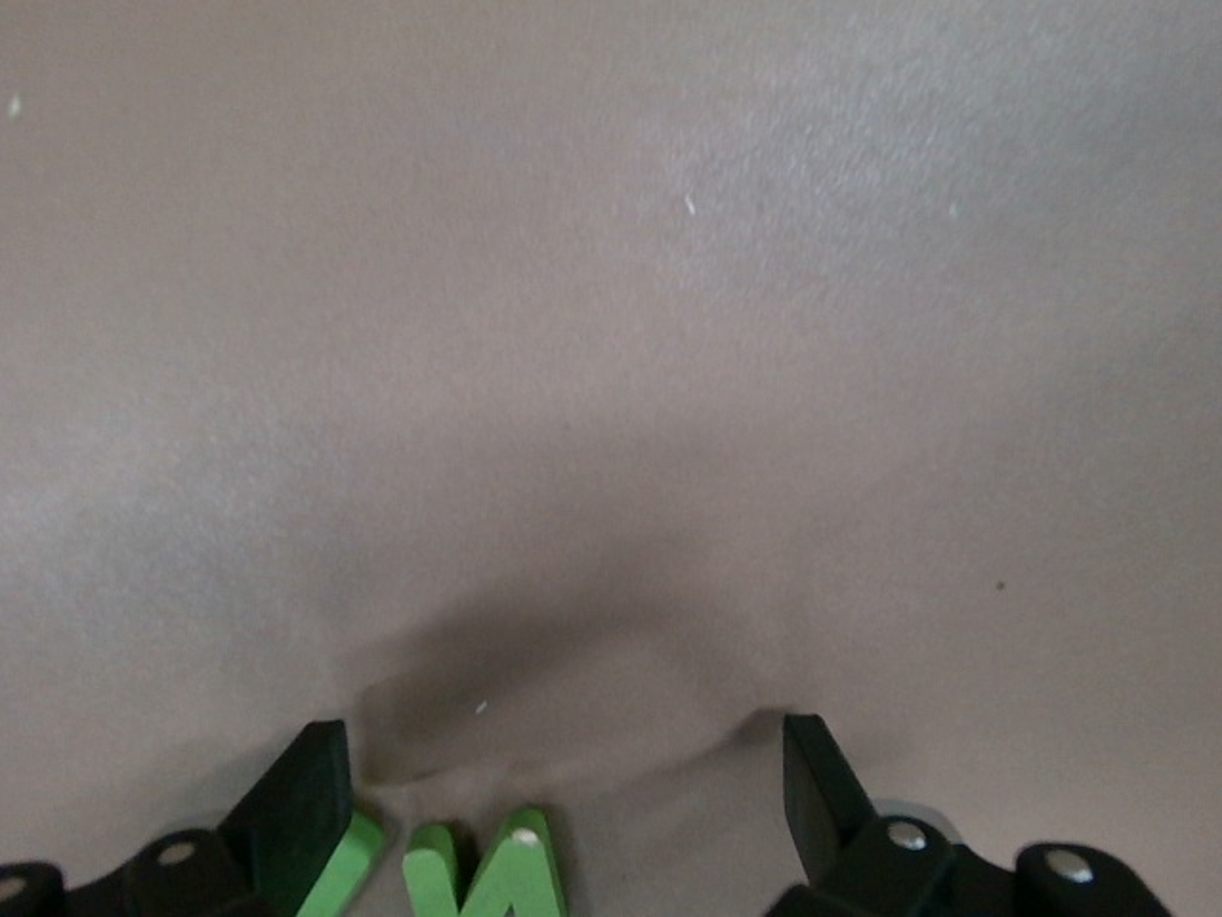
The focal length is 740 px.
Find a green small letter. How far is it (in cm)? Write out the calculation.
Location: (516, 879)
Edges: (407, 886), (554, 860)
Apparent size = √((554 − 407)² + (886 − 860)²) = 149 px
Real size ≈ 3.1 cm
Depth = focal length × real size / apparent size = 740 × 3.1 / 149 = 15.4 cm
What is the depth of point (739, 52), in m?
0.134
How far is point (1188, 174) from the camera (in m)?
0.137
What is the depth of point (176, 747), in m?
0.154
